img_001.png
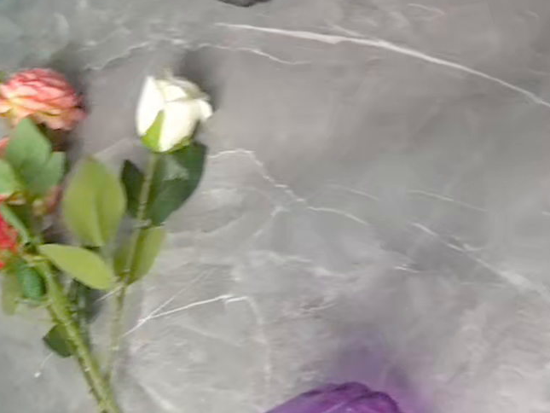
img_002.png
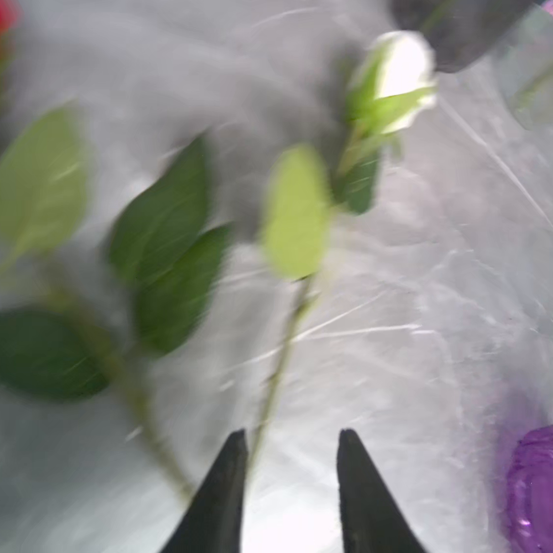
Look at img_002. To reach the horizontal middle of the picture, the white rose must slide left.
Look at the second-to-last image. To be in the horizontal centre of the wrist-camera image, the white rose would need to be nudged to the right.
